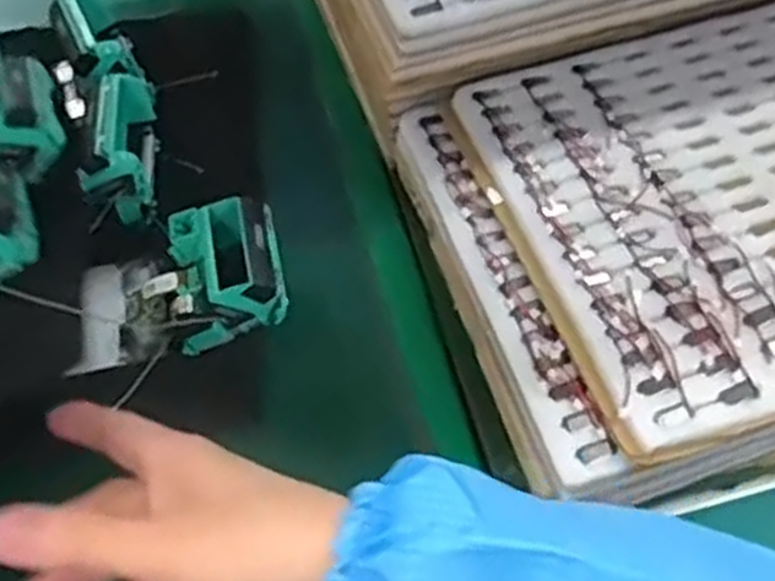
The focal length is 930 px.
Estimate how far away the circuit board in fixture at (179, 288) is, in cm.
50.6
